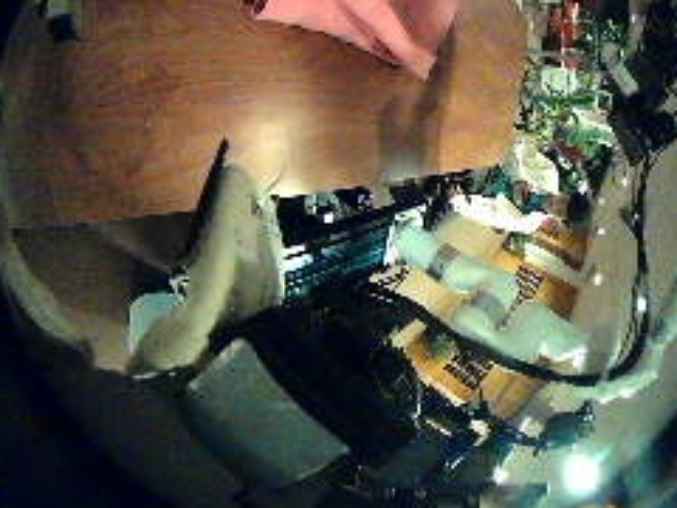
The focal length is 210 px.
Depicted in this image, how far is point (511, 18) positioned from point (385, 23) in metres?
0.65

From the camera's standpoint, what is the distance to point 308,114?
21.4 centimetres

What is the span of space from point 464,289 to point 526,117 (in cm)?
128.0

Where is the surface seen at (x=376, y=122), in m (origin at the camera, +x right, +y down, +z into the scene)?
(0.053, -0.187, 0.266)

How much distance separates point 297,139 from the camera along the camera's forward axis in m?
0.23

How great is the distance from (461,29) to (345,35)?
12.10 inches

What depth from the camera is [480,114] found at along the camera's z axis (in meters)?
0.39

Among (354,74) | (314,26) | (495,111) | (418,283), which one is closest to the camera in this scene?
(314,26)

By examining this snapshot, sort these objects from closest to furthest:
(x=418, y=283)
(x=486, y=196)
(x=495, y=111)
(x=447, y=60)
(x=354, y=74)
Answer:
(x=354, y=74) → (x=447, y=60) → (x=495, y=111) → (x=486, y=196) → (x=418, y=283)

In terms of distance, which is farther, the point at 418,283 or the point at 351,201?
the point at 418,283

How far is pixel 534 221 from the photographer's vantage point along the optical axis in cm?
91.2

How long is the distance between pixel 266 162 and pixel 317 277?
30.3cm

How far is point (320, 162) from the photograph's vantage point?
263mm

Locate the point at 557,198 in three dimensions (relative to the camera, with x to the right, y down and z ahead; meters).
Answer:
(1.149, -0.179, 0.752)

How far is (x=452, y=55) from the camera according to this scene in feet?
0.79

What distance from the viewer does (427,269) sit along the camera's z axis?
49.0 cm

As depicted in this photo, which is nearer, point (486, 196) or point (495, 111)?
point (495, 111)

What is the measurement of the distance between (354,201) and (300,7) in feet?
1.33

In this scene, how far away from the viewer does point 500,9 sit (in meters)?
0.19

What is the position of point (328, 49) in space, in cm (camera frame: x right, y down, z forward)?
(-2.1, -22.6, 16.9)

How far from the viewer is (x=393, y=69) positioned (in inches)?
8.62

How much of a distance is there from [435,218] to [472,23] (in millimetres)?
916
